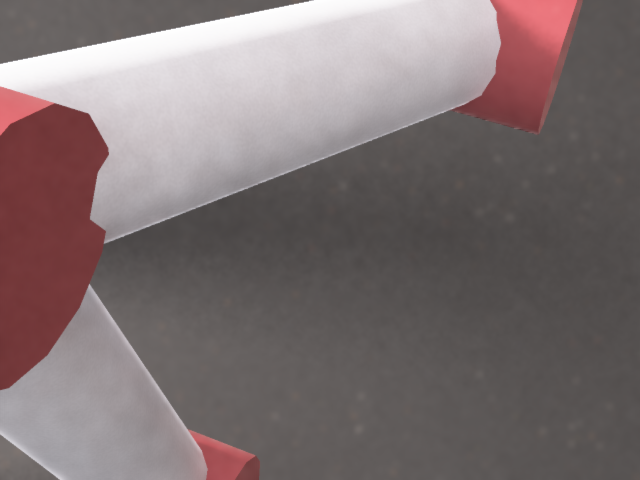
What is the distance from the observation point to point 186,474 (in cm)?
31.4

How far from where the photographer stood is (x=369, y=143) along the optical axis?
616 millimetres

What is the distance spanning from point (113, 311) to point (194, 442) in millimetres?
212

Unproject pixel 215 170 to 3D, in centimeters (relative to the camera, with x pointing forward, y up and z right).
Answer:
(19.7, 1.5, -2.2)

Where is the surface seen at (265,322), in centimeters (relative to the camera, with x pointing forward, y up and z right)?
(52.9, -4.7, -3.1)

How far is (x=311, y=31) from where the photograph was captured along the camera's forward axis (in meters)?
0.221

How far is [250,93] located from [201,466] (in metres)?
0.179

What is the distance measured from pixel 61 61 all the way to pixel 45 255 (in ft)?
0.134

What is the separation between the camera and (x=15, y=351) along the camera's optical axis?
16.4 centimetres

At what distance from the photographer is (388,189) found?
23.27 inches

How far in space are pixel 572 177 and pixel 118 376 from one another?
1.409 feet

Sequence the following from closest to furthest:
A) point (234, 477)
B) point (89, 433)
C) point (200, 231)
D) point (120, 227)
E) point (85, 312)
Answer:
point (120, 227), point (85, 312), point (89, 433), point (234, 477), point (200, 231)

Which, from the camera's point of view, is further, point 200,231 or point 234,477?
point 200,231

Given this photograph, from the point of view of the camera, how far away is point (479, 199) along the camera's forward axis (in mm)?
586

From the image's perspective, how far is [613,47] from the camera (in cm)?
67.6

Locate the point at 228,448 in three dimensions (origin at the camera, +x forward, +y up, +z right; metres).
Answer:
(0.364, -0.082, -0.036)

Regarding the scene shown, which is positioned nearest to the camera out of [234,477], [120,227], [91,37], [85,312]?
[120,227]

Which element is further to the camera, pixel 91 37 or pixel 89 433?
pixel 91 37

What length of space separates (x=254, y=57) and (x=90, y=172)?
53mm

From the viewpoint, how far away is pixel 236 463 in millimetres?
353

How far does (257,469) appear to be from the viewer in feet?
1.233

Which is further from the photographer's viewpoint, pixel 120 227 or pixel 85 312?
pixel 85 312

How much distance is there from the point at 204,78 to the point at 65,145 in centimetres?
4.4
